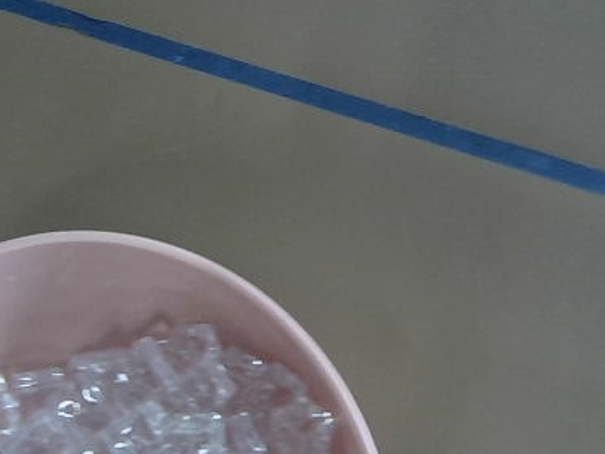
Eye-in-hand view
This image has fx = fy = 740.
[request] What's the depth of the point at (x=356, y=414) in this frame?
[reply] It's roughly 23.0 centimetres from the lens.
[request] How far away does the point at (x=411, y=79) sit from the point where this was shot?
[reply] Looks like 33.1 centimetres.
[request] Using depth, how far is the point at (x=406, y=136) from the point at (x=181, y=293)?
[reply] I get 12.1 centimetres.
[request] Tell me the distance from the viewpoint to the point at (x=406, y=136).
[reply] That's 33.0 centimetres.
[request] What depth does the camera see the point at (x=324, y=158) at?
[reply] Around 33.5 centimetres.
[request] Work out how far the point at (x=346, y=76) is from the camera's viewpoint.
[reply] 33.6 centimetres from the camera.
